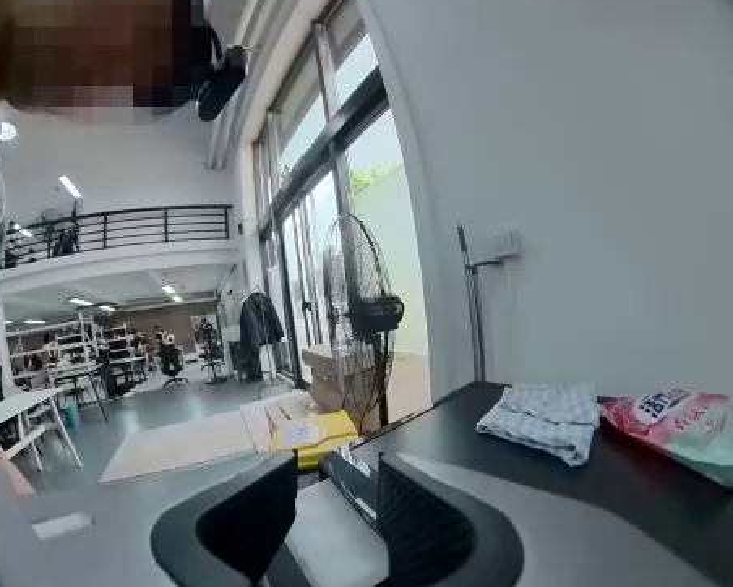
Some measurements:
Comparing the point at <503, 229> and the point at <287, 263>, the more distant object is the point at <287, 263>.
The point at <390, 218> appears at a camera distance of 5 ft.
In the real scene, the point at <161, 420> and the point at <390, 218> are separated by 12 ft, point to point.
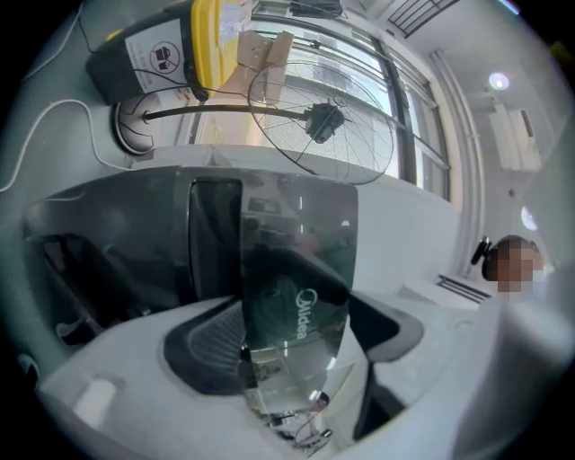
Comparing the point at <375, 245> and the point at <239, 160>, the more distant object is the point at <375, 245>.
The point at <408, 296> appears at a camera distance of 4 ft.
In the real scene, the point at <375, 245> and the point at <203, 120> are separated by 6 ft, point to point.
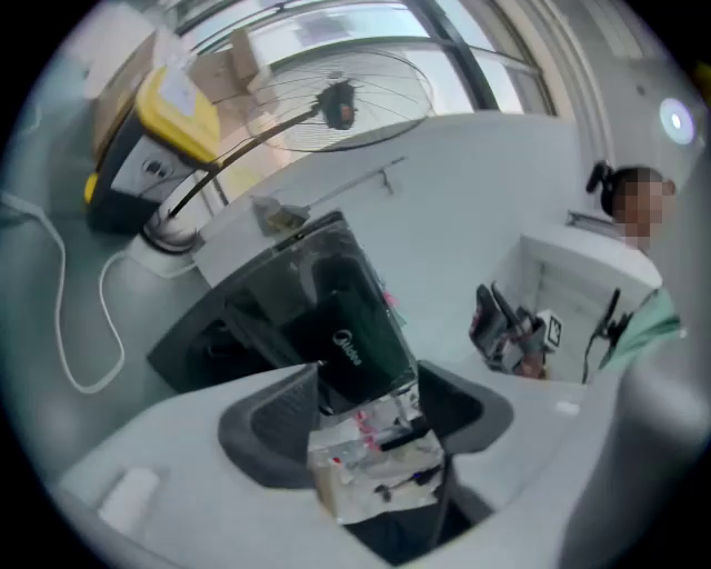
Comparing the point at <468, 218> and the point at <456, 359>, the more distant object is the point at <456, 359>.
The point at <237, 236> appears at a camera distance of 3 ft.
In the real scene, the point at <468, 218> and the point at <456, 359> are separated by 5 ft, point to point.
